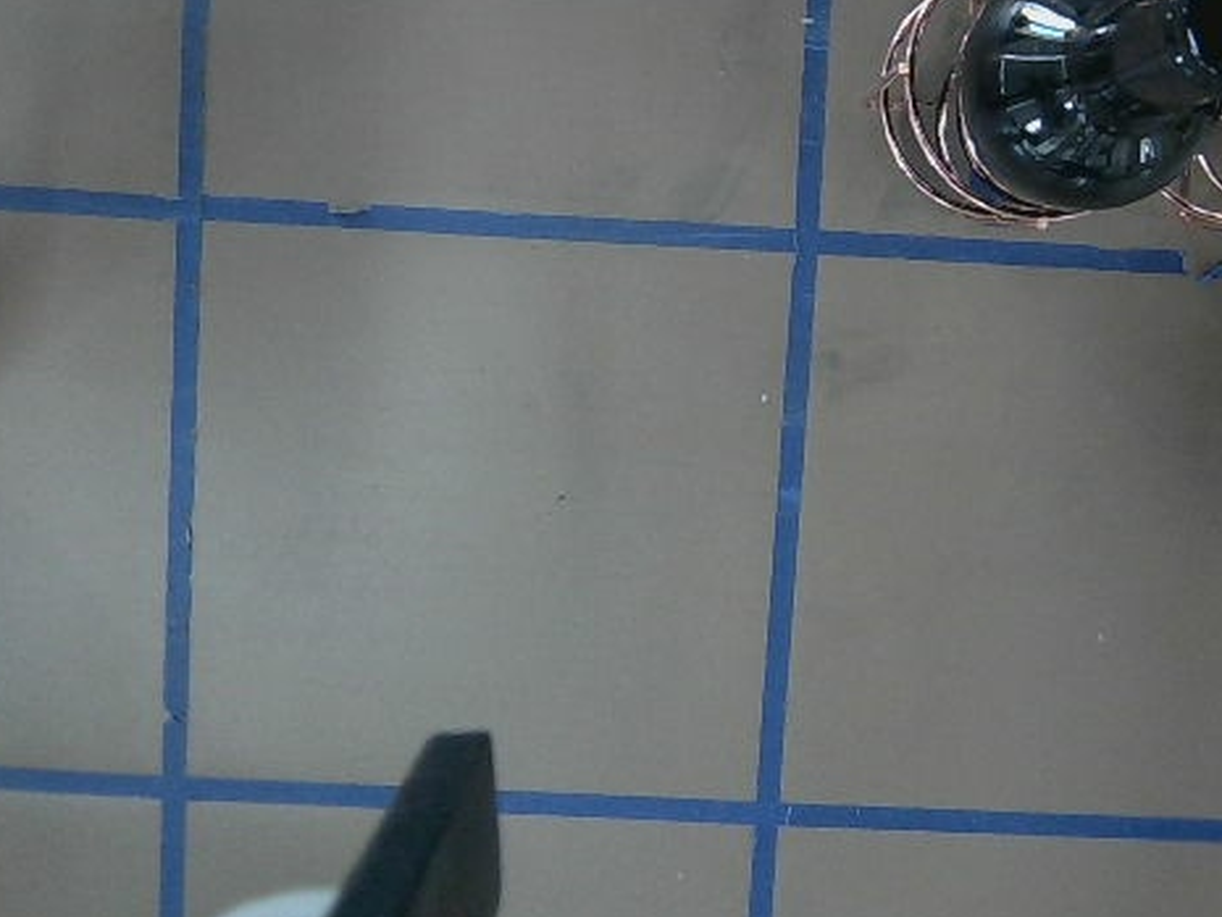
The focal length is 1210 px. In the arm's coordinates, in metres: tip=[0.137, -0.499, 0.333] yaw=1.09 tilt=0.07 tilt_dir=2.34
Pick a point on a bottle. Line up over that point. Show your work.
Bottle: pixel (1097, 72)
Where the gripper would land: (783, 424)
Gap right in the picture ~ 0.071 m
Gap up in the picture ~ 0.109 m
Picture right, in the arm's axes = (cos(yaw), sin(yaw)) = (cos(1.09), sin(1.09)) = (0.462, 0.887)
Picture up, in the arm's axes = (-sin(yaw), cos(yaw)) = (-0.887, 0.462)
Move = gap right * picture right + gap up * picture up = 0.071 * (0.462, 0.887) + 0.109 * (-0.887, 0.462) = (-0.064, 0.113) m
New position = tip + move = (0.137, -0.499) + (-0.064, 0.113) = (0.073, -0.386) m
Distance to move = sqrt((-0.064)**2 + 0.113**2) = 0.130 m
Already lined up (within 0.02 m)? 0.130 >= 0.02, so no
